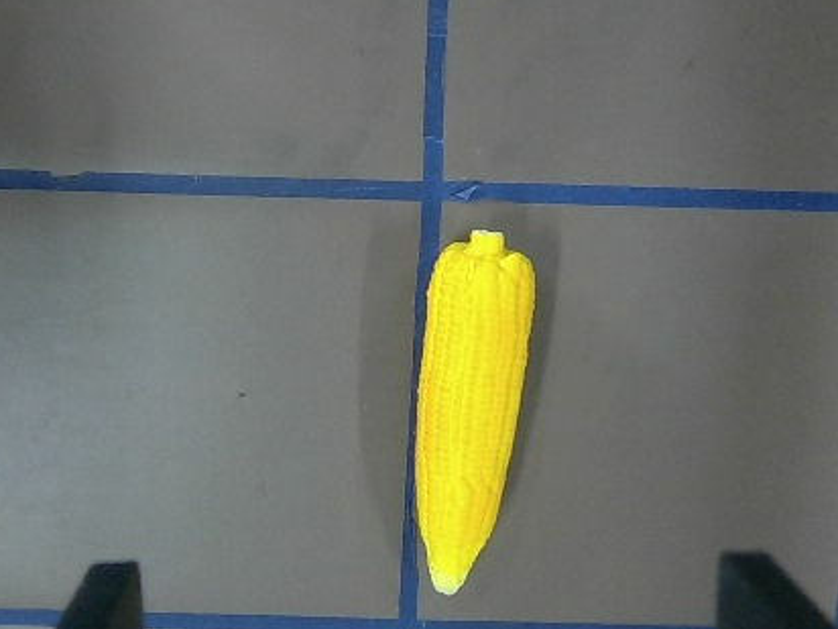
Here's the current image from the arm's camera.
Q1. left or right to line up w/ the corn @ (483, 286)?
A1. Right.

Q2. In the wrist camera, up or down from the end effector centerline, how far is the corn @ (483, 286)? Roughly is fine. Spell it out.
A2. Eight millimetres up.

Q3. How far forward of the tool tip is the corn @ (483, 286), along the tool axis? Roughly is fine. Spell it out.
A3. Two hundred seventy-five millimetres.

